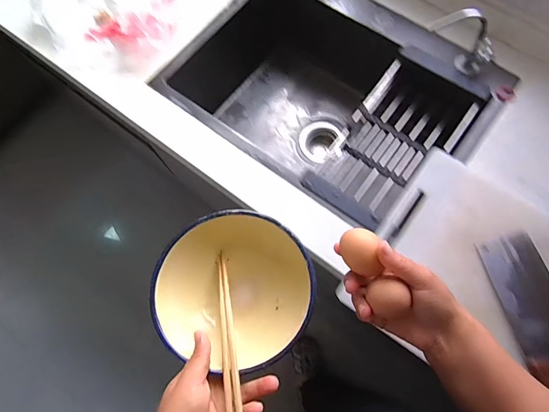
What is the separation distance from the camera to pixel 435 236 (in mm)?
630

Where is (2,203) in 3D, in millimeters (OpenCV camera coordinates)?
(-1075, -11, 1580)

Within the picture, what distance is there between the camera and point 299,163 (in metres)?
0.92

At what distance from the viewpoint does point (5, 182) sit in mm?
1589

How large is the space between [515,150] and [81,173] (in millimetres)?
1655

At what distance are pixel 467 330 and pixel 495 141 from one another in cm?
46.2

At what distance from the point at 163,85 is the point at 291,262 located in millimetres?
531

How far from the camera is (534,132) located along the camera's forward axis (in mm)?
664

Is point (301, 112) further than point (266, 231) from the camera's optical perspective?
Yes

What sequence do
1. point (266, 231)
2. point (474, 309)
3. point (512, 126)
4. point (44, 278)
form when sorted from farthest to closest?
point (44, 278) > point (512, 126) > point (474, 309) > point (266, 231)

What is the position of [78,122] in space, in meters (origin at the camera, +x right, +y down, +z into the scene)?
(-0.847, -0.365, 1.715)

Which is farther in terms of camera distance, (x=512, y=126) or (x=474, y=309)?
(x=512, y=126)

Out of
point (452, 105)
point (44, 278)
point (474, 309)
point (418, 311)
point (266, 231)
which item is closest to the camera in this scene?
point (418, 311)

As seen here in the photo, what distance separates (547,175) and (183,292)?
63.3cm

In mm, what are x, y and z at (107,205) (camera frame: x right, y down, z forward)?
(-736, -4, 1735)

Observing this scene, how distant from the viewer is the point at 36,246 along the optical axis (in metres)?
1.58

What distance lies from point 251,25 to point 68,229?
1170 mm

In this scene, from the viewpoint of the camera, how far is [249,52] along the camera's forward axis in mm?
1018

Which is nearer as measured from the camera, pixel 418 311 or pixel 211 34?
pixel 418 311

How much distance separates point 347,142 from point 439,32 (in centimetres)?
28.4

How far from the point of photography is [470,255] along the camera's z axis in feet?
1.96

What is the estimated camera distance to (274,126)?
973 millimetres

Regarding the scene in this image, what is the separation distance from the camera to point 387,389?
1125mm
